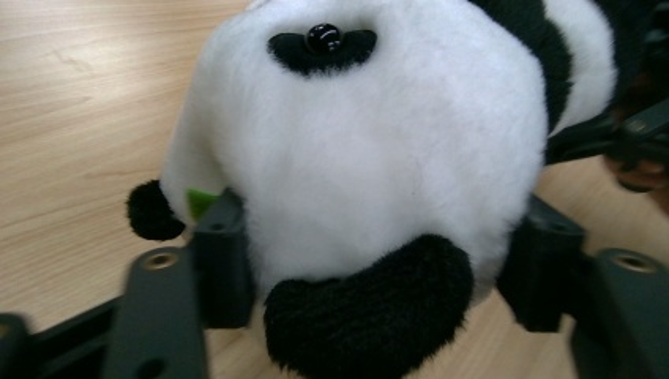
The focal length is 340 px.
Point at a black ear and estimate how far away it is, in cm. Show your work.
Position in the image: (371, 311)
Edge pixels: (269, 353), (473, 286)
Span in the image = sqrt((473 - 269)^2 + (353 - 286)^2) = 215 px
Real span: about 4.2 cm
Depth = focal length * real span / span in the image = 340 * 4.2 / 215 = 6.6 cm
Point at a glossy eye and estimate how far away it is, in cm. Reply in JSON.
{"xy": [324, 37], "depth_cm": 9.0}
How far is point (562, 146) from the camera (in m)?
0.169
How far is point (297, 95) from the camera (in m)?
0.086
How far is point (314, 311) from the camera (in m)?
0.066
